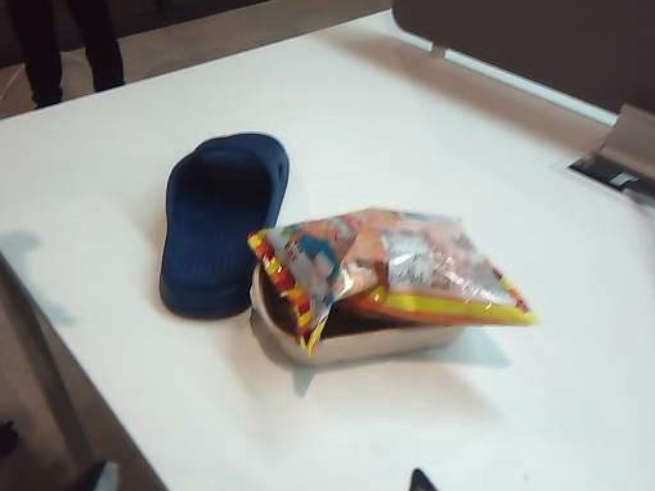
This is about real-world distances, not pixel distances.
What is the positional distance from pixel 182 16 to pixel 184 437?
10.429 ft

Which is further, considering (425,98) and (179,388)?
(425,98)

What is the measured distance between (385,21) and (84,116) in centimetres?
57.1

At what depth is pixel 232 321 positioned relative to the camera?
0.490m

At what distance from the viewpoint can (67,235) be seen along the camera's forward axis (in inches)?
22.36

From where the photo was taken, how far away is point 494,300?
403mm

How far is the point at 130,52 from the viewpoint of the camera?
281.0 centimetres

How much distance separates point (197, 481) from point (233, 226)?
0.244 meters

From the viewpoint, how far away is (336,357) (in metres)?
0.446

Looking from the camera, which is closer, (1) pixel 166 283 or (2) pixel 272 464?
(2) pixel 272 464

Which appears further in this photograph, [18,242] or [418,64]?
[418,64]

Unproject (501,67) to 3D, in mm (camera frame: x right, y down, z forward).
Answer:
(249, -256, 851)

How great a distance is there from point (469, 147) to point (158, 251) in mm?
398

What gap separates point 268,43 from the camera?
2960 millimetres

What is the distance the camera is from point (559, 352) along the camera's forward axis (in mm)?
480

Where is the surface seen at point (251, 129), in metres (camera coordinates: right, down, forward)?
(-0.097, -0.148, 0.744)

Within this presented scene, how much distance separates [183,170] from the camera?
55.9 cm

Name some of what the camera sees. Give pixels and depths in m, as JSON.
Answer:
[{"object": "box", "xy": [340, 345], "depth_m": 0.427}]
